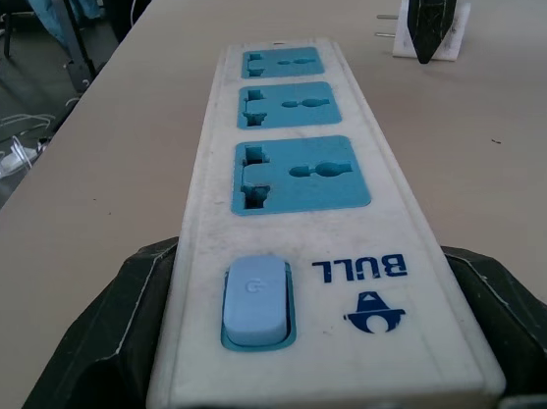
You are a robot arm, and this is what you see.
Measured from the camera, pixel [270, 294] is 6 cm away.
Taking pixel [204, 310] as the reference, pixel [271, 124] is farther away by 5 cm.
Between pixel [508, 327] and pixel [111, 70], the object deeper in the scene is pixel [111, 70].
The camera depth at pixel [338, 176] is 10 cm.
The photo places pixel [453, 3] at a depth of 25 cm.
